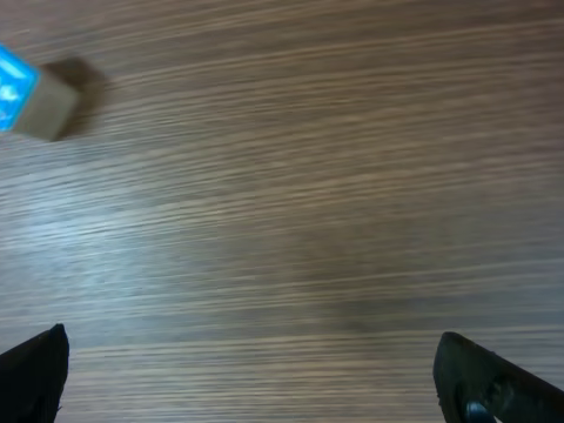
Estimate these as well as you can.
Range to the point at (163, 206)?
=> ~7.2 in
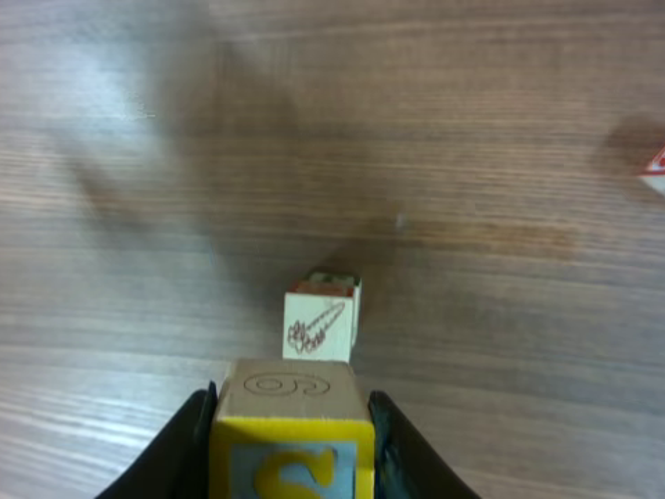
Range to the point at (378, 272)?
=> ~9.8 in
